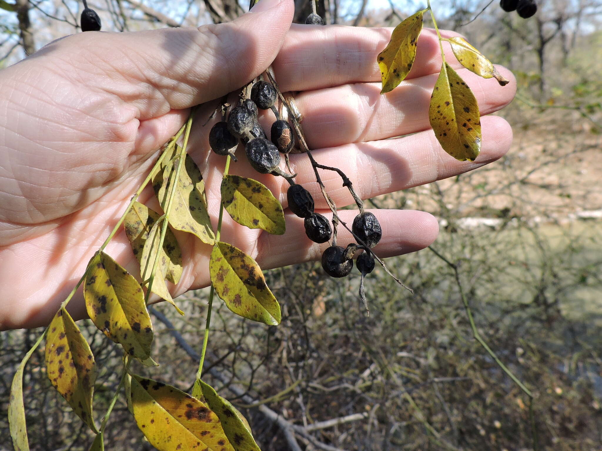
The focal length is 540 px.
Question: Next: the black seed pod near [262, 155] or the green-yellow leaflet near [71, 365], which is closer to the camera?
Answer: The green-yellow leaflet

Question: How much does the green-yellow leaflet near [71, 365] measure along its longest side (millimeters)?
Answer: ~38mm

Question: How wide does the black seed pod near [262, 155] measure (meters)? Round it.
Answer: ~0.01m

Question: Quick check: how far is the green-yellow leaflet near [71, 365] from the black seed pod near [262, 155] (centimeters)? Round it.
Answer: ~9cm

